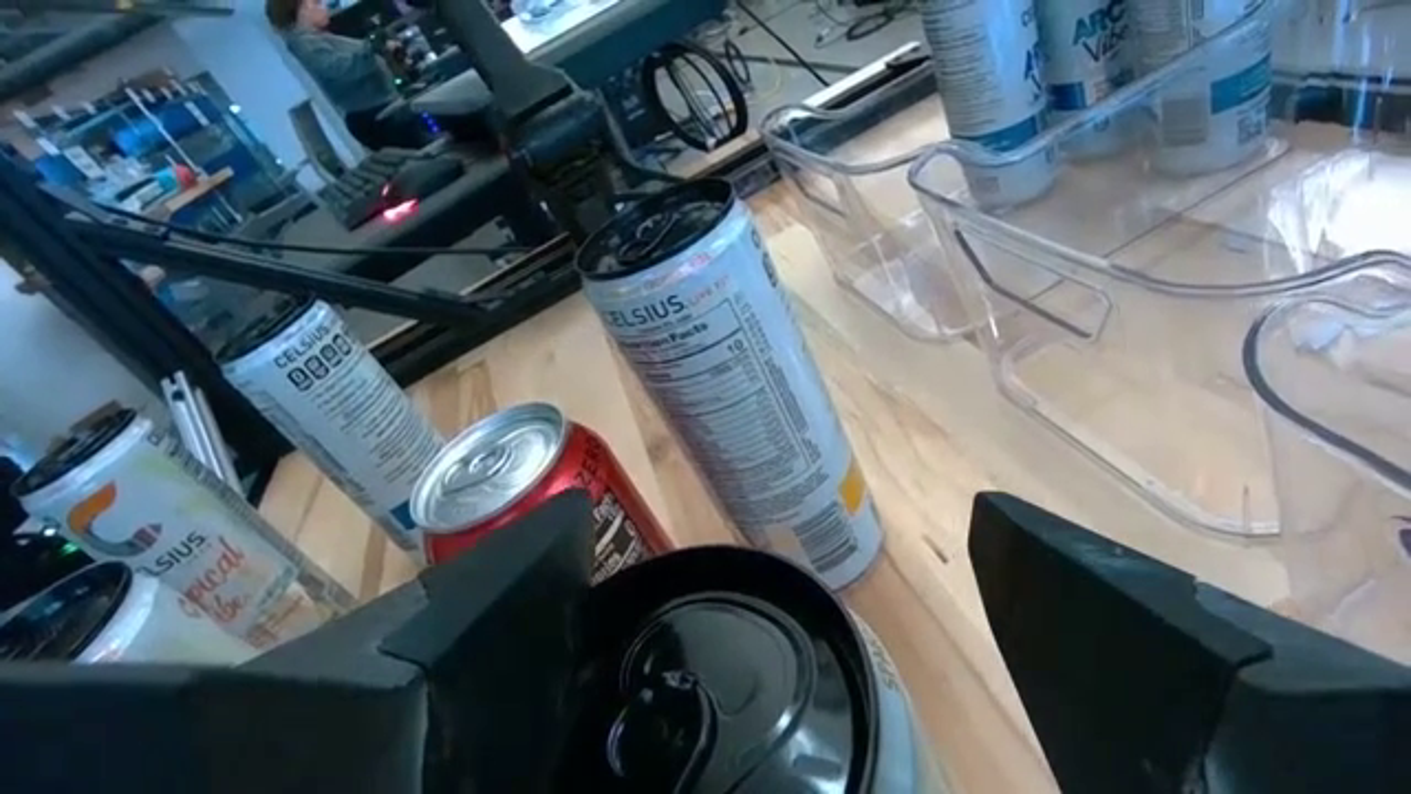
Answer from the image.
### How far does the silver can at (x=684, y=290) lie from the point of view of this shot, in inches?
Roughly 8.0 inches

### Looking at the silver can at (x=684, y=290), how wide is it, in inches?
Roughly 2.0 inches

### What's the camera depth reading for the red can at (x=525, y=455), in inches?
Roughly 8.5 inches

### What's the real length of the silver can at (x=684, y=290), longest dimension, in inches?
Roughly 6.2 inches

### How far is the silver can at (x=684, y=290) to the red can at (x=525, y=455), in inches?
Roughly 2.7 inches

